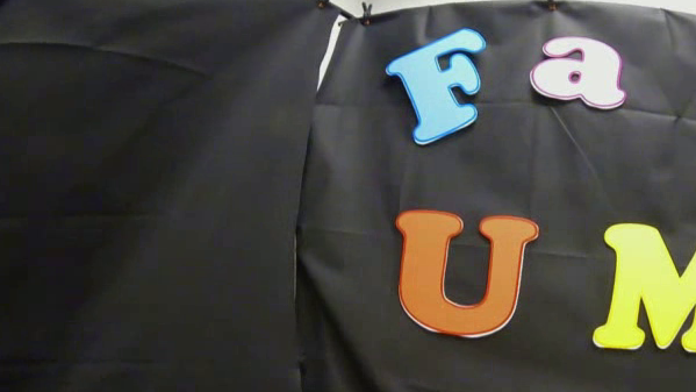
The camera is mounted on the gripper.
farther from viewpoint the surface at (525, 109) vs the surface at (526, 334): The surface at (525, 109)
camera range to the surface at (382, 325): 82.6 cm
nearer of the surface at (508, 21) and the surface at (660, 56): The surface at (660, 56)
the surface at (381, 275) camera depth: 87.0 cm
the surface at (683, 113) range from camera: 60.5 cm
